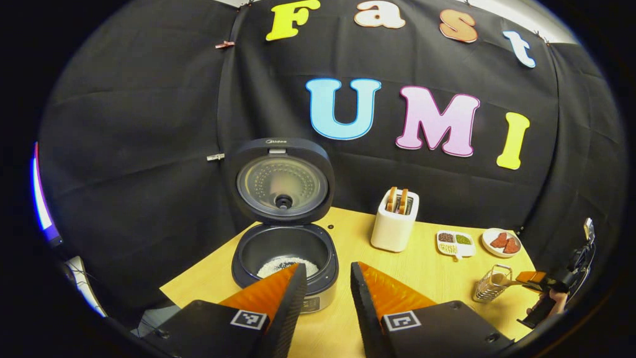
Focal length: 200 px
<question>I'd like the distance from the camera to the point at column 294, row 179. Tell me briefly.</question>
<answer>43.4cm, roughly.</answer>
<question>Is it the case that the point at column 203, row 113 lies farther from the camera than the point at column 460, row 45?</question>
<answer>yes</answer>
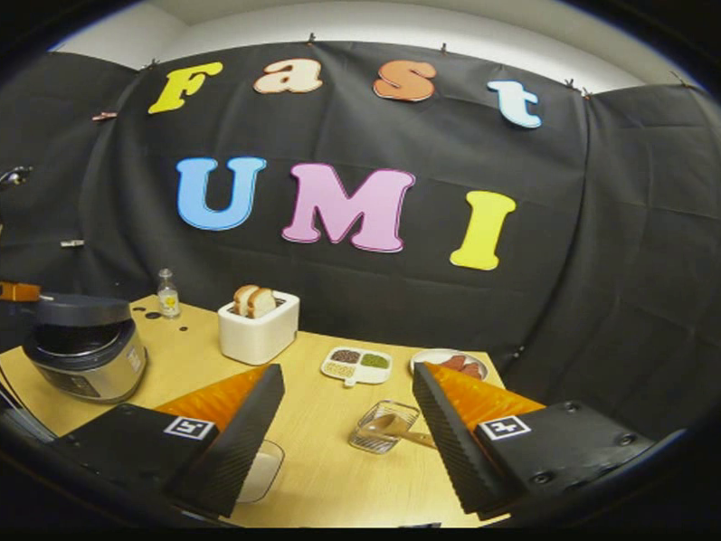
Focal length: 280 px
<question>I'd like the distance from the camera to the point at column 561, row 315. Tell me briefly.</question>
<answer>71.8cm, roughly.</answer>
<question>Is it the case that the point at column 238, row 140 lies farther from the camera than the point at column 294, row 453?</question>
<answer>yes</answer>
